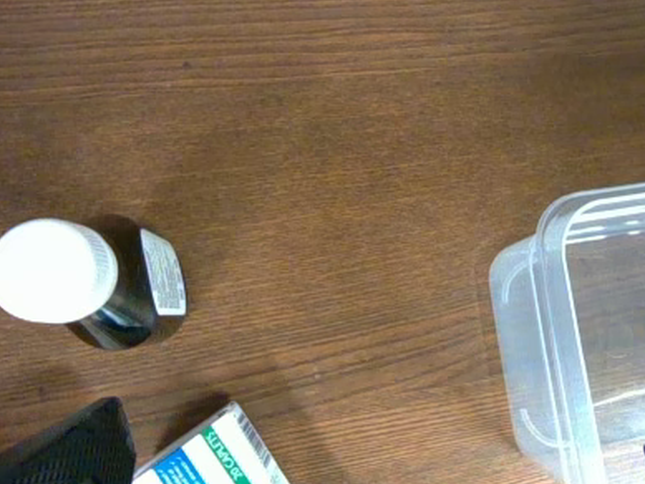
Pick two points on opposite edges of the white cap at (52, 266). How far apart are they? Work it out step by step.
True size ≈ 3.0 cm
Edge pixels: (52, 219), (52, 322)
Size in the image = 322 − 219 = 103 px
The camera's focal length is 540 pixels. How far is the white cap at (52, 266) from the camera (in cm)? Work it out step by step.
Distance = focal length × true size / size in the image = 540 × 3.0 / 103 = 15.7 cm
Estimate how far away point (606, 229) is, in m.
0.301
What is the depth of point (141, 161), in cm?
26.9
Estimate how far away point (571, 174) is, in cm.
30.4
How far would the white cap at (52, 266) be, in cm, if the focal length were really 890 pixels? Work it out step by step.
Distance = focal length × true size / size in the image = 890 × 3.0 / 103 = 25.9 cm
